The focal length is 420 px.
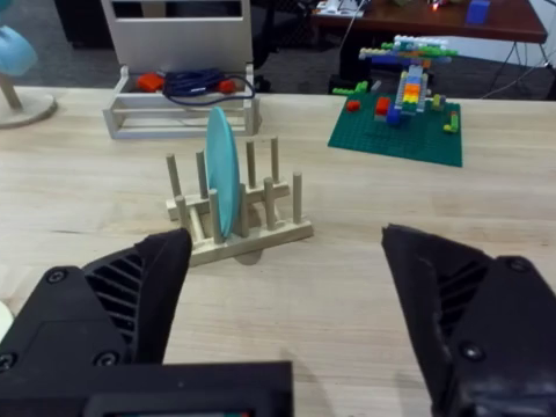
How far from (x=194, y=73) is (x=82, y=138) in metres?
0.169

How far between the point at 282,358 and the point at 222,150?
6.66 inches

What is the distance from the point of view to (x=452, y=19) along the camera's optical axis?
3.962 feet

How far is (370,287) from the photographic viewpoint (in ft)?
1.175

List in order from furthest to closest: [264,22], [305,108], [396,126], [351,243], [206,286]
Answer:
[264,22] → [305,108] → [396,126] → [351,243] → [206,286]

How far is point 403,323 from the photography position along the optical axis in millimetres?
330

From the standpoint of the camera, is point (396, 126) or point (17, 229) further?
point (396, 126)

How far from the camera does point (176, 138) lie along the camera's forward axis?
544 mm

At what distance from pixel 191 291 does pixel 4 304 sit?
0.151m

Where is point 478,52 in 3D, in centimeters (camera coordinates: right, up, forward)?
(126.8, 98.6, 264.2)

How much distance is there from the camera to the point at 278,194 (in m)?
0.448

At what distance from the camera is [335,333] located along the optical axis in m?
0.325

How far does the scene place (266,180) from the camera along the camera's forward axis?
0.398 meters

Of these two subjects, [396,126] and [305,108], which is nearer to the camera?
[396,126]

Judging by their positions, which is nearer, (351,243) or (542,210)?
(351,243)

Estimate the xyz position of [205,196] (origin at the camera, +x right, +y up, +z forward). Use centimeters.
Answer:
(-7.2, 1.2, 42.3)

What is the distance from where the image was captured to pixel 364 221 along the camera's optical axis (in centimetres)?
42.1

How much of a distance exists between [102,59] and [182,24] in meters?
2.752

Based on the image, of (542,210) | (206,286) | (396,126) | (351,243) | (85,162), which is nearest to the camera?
(206,286)

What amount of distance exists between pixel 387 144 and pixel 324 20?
0.884m

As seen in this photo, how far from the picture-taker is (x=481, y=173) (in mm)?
480

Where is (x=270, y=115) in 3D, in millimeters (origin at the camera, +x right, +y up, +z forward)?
(-10, 130, 587)

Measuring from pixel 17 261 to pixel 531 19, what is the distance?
138.1cm
